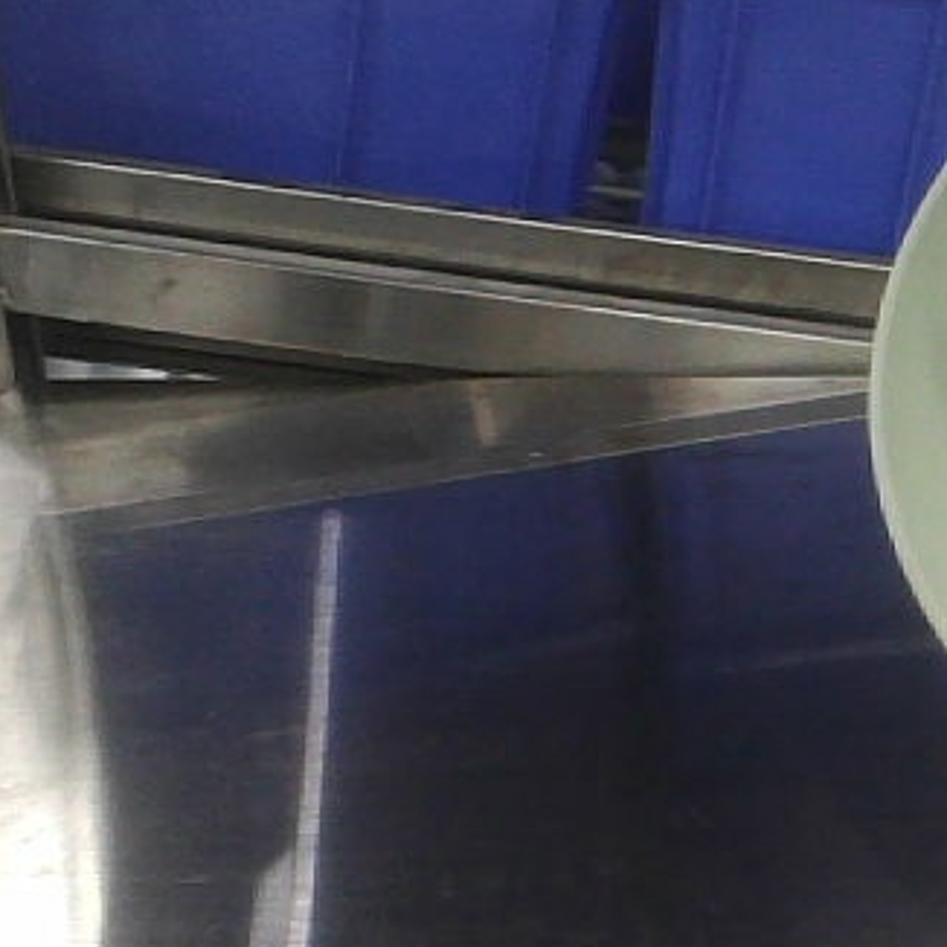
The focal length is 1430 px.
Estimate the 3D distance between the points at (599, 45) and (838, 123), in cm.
14.6
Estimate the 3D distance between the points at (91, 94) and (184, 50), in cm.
5.5
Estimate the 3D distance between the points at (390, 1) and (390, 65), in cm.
3.2
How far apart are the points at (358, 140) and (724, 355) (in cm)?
25.1
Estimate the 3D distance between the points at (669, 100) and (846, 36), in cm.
9.3
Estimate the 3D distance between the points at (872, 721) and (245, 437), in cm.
41.5
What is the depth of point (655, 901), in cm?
31.9
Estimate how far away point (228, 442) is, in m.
0.696
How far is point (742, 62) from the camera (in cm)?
70.9
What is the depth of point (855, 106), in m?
0.717
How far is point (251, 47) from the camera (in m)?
0.750
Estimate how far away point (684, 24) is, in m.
0.712
